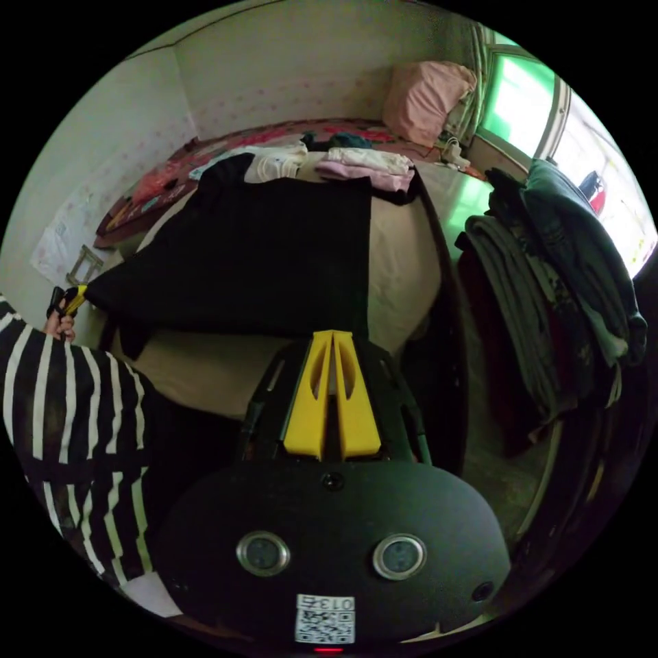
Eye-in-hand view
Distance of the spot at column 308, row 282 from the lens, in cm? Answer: 41.3
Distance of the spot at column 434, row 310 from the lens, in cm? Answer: 39.2
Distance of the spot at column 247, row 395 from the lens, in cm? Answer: 34.2
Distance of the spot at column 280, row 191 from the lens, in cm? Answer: 54.6
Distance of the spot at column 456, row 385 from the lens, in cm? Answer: 30.8
